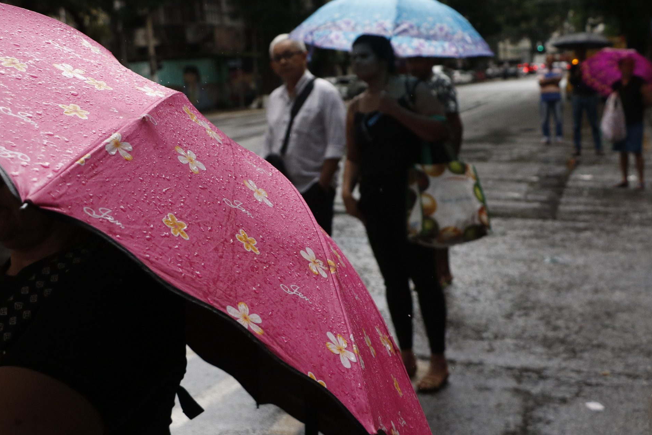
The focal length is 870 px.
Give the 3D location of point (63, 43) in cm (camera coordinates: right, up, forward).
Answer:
(-50, 33, 162)

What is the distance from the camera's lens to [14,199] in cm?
161

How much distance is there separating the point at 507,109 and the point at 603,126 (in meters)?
19.8

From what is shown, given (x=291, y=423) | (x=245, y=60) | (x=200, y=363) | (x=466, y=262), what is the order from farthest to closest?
(x=245, y=60) > (x=466, y=262) > (x=200, y=363) > (x=291, y=423)

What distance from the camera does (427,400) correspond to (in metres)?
4.50

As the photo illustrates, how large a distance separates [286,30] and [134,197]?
4148 centimetres

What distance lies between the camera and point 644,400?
4.41 m

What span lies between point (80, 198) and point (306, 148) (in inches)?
168

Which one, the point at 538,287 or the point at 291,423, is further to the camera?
the point at 538,287

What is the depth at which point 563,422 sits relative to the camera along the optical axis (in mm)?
4191

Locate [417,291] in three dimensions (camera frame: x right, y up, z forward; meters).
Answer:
(0.48, -0.39, 4.55)

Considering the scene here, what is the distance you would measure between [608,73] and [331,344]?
13.3m

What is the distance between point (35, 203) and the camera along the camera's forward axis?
112 centimetres

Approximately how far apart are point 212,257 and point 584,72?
14312 mm

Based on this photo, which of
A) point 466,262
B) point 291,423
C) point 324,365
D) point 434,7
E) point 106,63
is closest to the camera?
point 324,365

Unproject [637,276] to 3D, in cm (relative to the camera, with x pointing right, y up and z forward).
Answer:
(246, -46, 690)

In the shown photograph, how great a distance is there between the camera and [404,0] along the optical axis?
6020 millimetres

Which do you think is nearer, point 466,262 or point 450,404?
point 450,404

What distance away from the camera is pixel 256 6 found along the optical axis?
41834mm

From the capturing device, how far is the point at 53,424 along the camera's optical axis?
1.40 metres

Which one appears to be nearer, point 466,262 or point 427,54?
point 427,54

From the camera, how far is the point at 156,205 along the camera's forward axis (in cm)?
131

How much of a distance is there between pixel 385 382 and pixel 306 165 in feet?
12.8
